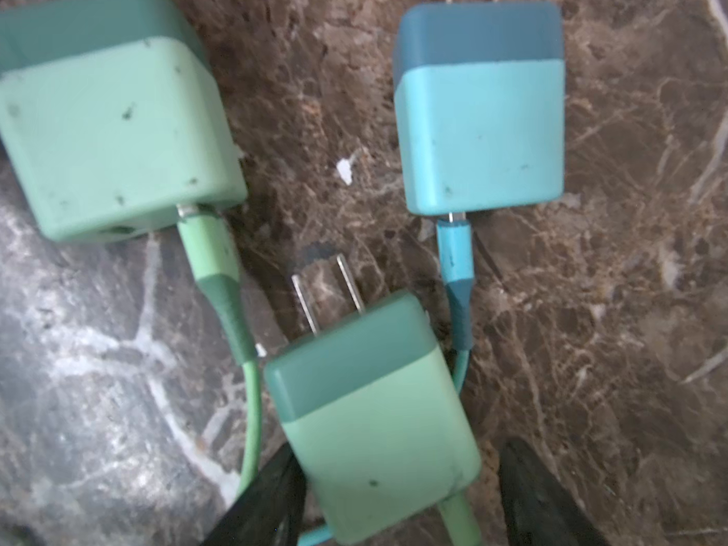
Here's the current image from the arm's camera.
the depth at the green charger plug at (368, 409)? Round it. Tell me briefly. The green charger plug at (368, 409) has a depth from the camera of 9 centimeters.
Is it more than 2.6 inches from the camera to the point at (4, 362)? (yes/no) yes
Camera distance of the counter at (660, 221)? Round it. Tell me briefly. The counter at (660, 221) is at a depth of 11 centimeters.
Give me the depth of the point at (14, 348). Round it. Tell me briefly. The distance from the camera to the point at (14, 348) is 11 centimeters.
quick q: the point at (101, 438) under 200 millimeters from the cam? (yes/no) yes
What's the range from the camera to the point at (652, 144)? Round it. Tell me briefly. From the viewpoint of this photo, the point at (652, 144) is 11 centimeters away.
